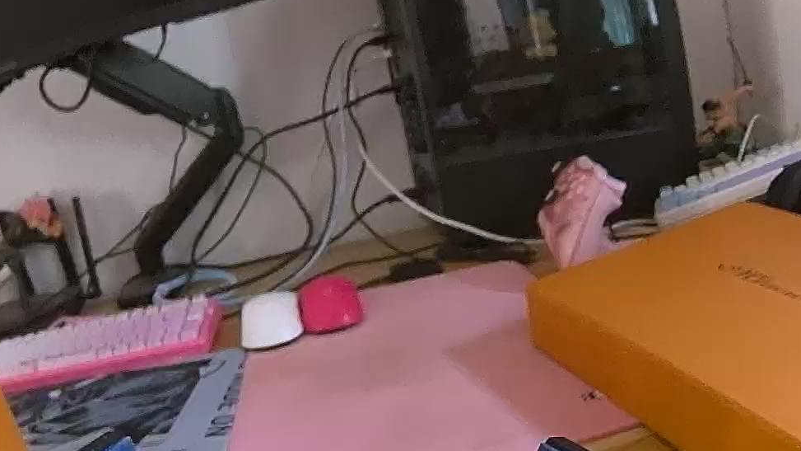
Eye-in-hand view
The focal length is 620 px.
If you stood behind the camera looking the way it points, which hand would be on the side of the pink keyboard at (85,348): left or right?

Left.

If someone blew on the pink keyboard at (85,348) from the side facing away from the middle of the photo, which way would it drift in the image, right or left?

Right.

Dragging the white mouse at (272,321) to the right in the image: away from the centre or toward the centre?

Toward the centre.

